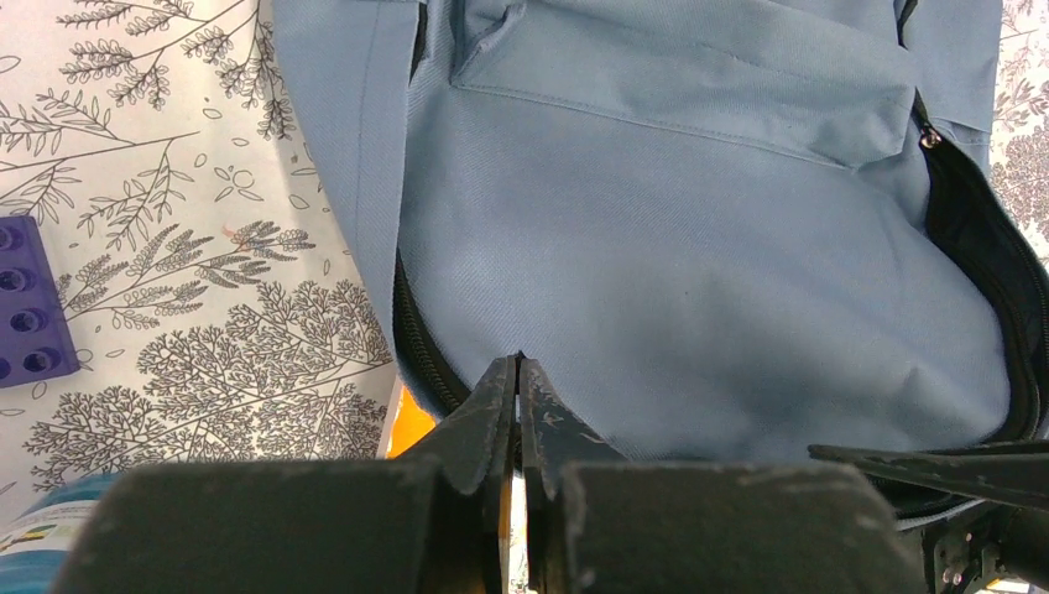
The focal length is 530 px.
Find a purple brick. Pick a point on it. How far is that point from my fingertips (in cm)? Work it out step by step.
Where the fingertips would meet: pixel (519, 370), depth ≈ 14.9 cm
Purple brick: pixel (37, 353), depth ≈ 20.1 cm
Ahead = object depth - fingertip depth = 20.1 - 14.9 = 5.2 cm
Right of the fingertips ≈ -18.5 cm
Down from the fingertips ≈ 0.1 cm
Straight-line distance = sqrt(ahead^2 + right^2 + down^2) = sqrt(5.2^2 + (-18.5)^2 + 0.1^2) = 19.2 cm
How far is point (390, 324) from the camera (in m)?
0.17
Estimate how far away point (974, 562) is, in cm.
44.9
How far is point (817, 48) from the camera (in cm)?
23.4
